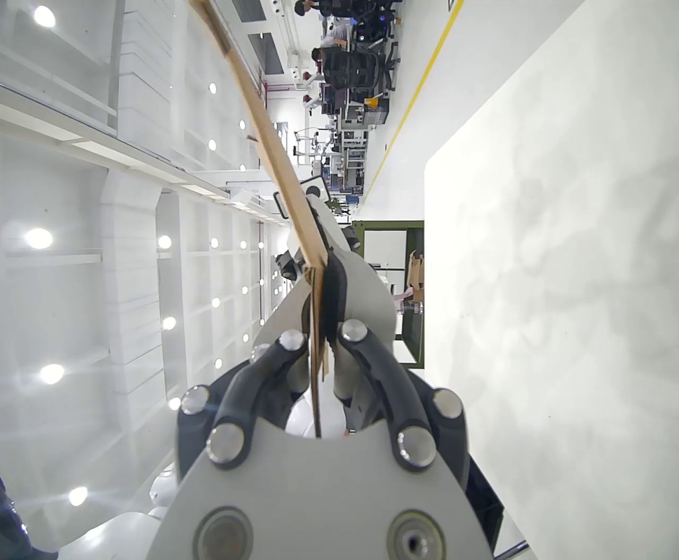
- Tell me which of the spot at pixel (x=95, y=135) and the spot at pixel (x=102, y=240) is more distant from the lens. Reply in plain English.
- Looks like the spot at pixel (x=102, y=240).
- Which object lies further away from the lens, the spot at pixel (x=266, y=360) or the spot at pixel (x=529, y=369)? Reply in plain English.
- It would be the spot at pixel (x=529, y=369).
- i need the depth for the spot at pixel (x=85, y=103)
Reply in plain English.
- That's 314 cm.
- what is distance of the spot at pixel (x=289, y=131) to the camera
Reply in plain English.
- Depth: 627 cm.
